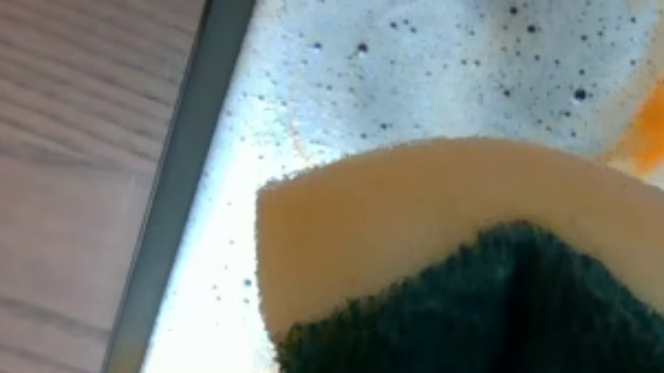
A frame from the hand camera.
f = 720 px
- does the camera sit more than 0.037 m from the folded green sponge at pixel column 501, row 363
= yes
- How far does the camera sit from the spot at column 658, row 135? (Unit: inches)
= 9.3
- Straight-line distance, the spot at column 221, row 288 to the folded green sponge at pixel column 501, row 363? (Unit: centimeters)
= 20.8
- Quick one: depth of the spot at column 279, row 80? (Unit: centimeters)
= 24.4
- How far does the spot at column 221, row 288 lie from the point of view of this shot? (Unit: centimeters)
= 27.2
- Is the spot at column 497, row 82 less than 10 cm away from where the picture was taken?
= no
